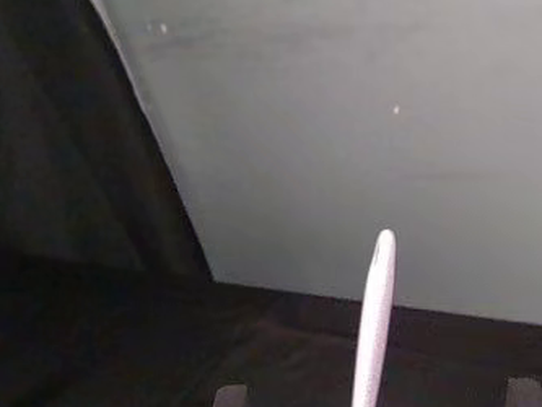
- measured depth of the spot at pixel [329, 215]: 92.3 cm
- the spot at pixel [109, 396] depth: 52.7 cm
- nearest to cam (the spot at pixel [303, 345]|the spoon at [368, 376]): the spoon at [368, 376]
